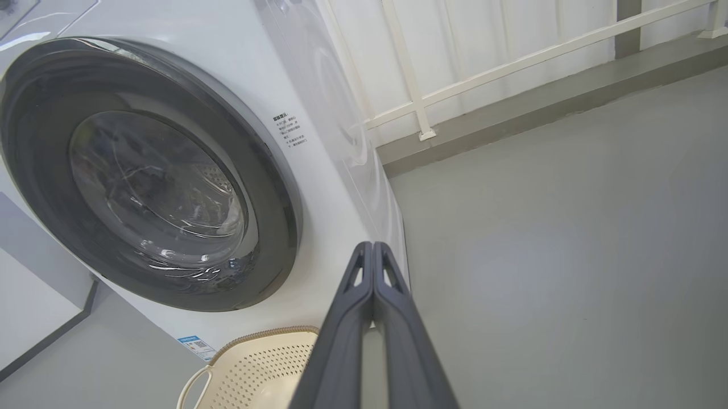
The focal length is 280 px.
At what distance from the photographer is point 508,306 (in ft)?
1.696

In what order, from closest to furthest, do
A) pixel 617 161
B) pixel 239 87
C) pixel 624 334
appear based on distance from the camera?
pixel 239 87
pixel 624 334
pixel 617 161

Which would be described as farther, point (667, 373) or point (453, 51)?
point (453, 51)

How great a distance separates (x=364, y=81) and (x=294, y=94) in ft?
2.748

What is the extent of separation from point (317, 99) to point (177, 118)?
0.576ft

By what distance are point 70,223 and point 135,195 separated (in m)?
0.108

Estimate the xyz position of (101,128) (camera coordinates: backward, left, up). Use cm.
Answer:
(-38.9, 38.1, 10.9)

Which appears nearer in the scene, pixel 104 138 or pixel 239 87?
pixel 239 87

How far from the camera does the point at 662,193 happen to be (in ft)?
1.894

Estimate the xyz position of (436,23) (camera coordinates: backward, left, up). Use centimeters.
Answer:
(-99.3, -26.3, 65.3)

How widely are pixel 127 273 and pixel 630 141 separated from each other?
4.151 feet

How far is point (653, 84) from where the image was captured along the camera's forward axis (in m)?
0.943

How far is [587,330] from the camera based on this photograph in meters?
0.427

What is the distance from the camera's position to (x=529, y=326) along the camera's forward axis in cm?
47.0

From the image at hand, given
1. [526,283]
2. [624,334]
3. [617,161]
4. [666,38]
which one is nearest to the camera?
[624,334]

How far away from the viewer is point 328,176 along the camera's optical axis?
39.2 cm

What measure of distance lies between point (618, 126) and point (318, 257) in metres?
1.026

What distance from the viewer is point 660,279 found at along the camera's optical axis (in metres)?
0.442

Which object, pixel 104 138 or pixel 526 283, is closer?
pixel 104 138

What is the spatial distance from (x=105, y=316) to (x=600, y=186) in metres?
1.849

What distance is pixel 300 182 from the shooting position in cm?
39.8

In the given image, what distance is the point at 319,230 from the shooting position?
1.450ft

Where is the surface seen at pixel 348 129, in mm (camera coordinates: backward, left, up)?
(-502, 28, 133)
